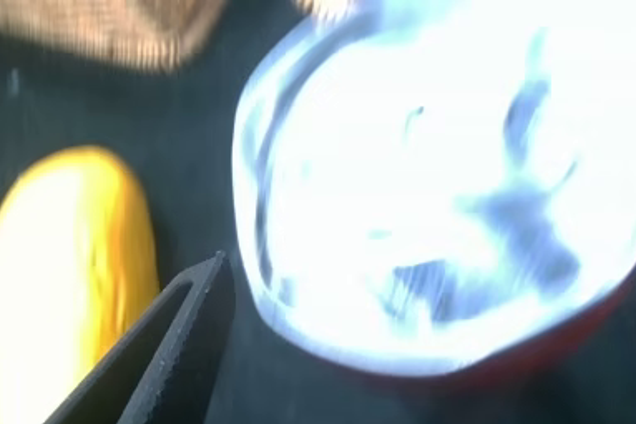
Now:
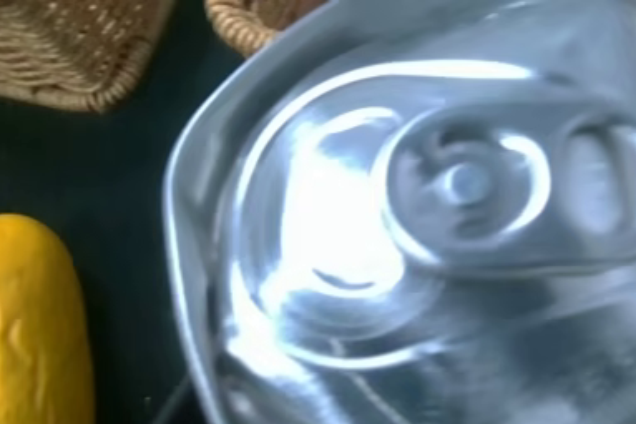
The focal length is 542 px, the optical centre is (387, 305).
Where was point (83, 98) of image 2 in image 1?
[156, 57]
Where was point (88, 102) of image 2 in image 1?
[160, 60]
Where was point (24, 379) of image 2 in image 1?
[107, 299]
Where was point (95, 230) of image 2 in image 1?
[164, 176]
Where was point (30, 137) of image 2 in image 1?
[107, 90]
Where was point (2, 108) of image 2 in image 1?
[82, 64]
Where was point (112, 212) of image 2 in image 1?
[179, 161]
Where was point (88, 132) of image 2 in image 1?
[159, 88]
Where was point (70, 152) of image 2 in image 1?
[142, 105]
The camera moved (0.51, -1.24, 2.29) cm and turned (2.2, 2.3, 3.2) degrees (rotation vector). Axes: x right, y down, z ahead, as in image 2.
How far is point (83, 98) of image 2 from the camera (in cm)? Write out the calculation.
In image 1: (156, 57)
Lens distortion: small
With the camera's turn undone = (156, 57) rotated by (-2.2, -2.3, -3.2) degrees = (121, 91)
Disparity in x = 121 - 83 = 38 px
Pixels from centre = 121 - 387 = -266 px
Depth = (focal length · move right - pixels from centre · move ahead) / disparity = (542 · 0.51 - (-266) · 2.29) / 38 = (276.42 - (-609.14)) / 38 = 885.56 / 38 = 23.3 cm
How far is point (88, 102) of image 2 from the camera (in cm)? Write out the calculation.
In image 1: (160, 60)
Lens distortion: small
With the camera's turn undone = (160, 60) rotated by (-2.2, -2.3, -3.2) degrees = (125, 94)
Disparity in x = 125 - 88 = 37 px
Pixels from centre = 125 - 387 = -262 px
Depth = (focal length · move right - pixels from centre · move ahead) / disparity = (542 · 0.51 - (-262) · 2.29) / 37 = (276.42 - (-599.98)) / 37 = 876.4 / 37 = 23.7 cm
